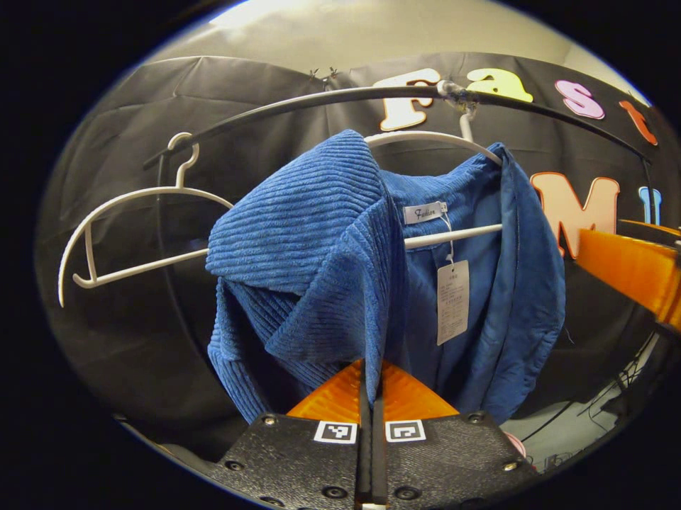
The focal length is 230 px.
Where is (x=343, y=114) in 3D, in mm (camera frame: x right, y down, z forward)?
(-11, -694, 811)

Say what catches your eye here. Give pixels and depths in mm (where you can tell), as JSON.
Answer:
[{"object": "empty white hanger", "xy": [120, 197]}, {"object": "black rail", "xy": [315, 99], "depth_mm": 165}, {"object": "blue ribbed garment", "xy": [315, 255], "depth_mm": 83}, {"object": "paper tag", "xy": [452, 301], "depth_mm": 166}]

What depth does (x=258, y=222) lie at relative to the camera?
84 millimetres

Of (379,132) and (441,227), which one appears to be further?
(379,132)

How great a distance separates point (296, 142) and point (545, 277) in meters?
0.882

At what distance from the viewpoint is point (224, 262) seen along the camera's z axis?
84 millimetres

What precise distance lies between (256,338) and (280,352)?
2.0 centimetres

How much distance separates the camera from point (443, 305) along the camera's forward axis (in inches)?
6.38

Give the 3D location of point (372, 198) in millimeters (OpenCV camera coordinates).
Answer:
(12, -25, 86)

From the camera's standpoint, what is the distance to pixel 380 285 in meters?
0.085

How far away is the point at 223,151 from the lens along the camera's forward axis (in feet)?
1.726

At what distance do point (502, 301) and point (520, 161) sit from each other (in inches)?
21.63

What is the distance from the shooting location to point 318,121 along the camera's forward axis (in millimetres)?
840

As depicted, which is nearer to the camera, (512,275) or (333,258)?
(333,258)

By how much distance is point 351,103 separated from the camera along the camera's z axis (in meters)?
0.777

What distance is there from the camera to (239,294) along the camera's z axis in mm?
92

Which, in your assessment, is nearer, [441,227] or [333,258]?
[333,258]

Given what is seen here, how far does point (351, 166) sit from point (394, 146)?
0.724m
